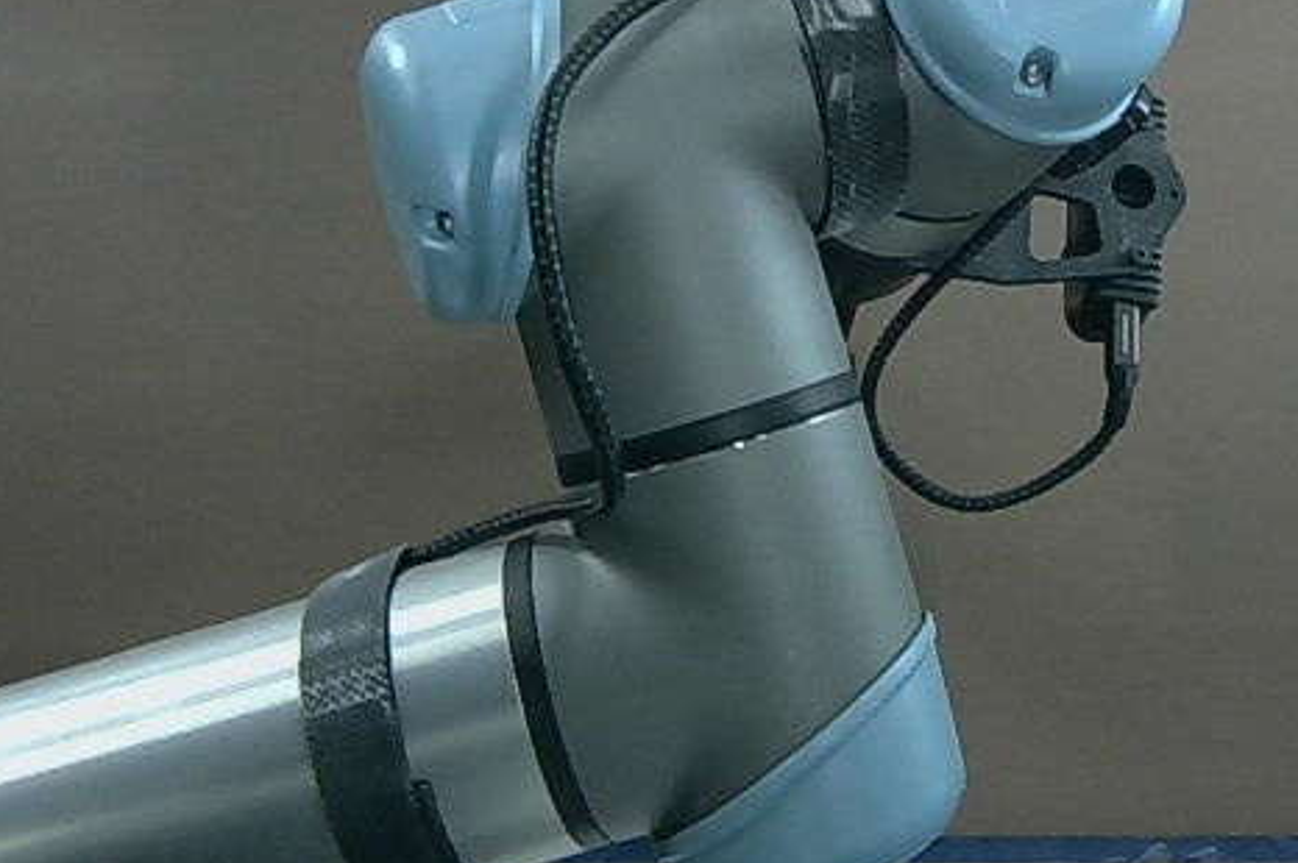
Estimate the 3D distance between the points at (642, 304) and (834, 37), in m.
0.08
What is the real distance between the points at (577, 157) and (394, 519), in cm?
41.3
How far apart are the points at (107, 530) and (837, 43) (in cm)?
49.0
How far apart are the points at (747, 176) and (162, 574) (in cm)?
45.9
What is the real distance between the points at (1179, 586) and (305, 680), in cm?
43.9
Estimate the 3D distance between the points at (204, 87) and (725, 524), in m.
0.52
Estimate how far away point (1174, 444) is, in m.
0.82
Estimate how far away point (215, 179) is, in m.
0.85
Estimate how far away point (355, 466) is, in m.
0.81
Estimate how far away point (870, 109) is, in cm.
46.2
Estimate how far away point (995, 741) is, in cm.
77.0
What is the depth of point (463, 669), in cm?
43.6
